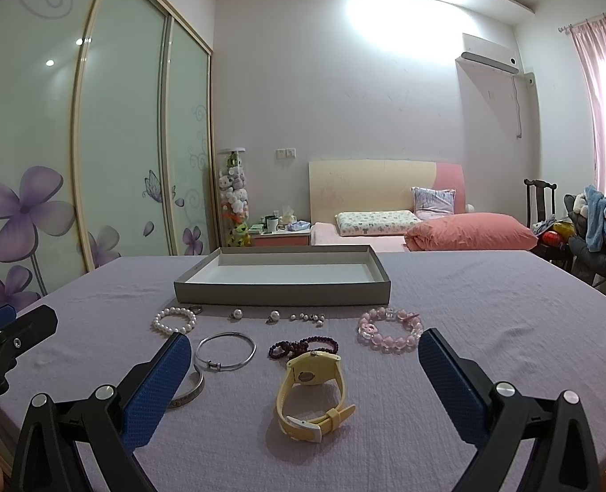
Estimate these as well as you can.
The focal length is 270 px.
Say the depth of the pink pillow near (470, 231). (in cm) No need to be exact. 121 cm
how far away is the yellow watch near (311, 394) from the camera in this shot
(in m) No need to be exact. 0.21 m
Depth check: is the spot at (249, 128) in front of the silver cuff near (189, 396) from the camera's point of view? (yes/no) No
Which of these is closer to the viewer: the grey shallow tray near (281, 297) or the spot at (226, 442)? The spot at (226, 442)
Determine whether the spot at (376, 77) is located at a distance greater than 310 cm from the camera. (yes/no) No
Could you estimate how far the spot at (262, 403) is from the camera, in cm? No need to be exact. 20 cm
